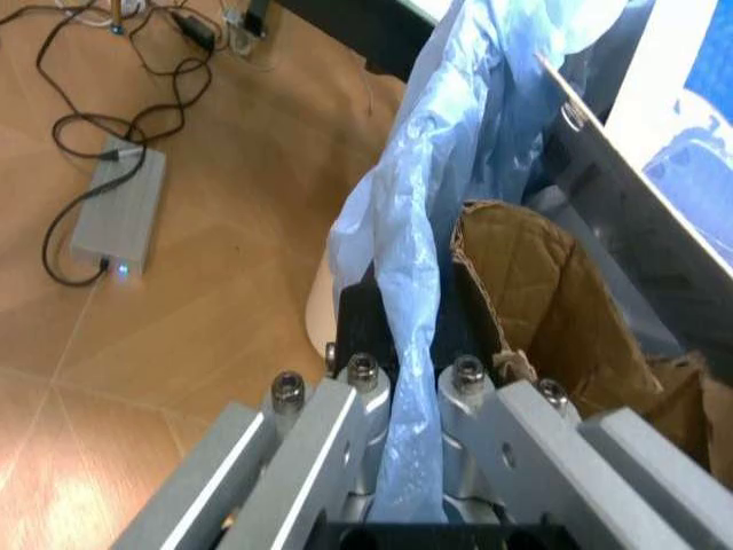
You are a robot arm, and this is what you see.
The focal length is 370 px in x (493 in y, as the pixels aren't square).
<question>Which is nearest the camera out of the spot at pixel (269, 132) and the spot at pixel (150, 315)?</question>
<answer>The spot at pixel (150, 315)</answer>
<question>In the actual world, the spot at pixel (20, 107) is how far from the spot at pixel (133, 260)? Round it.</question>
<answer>About 17 in</answer>
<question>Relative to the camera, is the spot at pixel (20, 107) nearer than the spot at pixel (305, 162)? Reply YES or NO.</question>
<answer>YES</answer>
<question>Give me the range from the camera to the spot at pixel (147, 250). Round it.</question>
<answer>About 34 in</answer>
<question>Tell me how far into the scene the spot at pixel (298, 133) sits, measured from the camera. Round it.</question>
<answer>About 49 in</answer>
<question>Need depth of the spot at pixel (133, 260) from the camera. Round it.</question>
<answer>About 32 in</answer>
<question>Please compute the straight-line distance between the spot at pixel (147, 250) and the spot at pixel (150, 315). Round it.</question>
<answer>About 5 in</answer>
